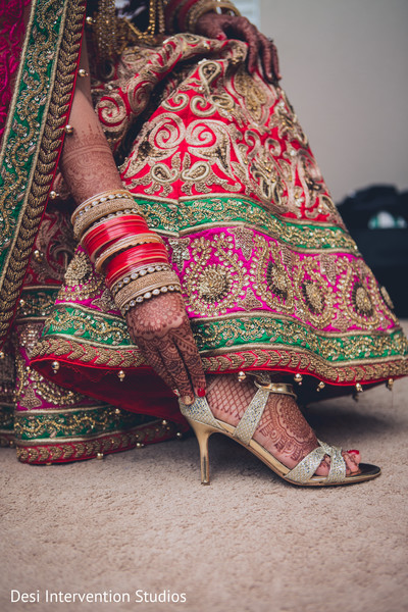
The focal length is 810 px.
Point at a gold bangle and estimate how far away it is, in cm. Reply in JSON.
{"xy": [123, 246], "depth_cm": 82.0}
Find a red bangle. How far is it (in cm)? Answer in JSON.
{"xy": [110, 238], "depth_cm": 82.5}
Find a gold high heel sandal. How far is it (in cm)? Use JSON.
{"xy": [247, 431], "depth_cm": 84.1}
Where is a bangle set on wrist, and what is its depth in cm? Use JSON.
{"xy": [123, 248], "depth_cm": 82.0}
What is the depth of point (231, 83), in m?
1.001
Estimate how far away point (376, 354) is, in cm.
93.4
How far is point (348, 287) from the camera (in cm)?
95.4
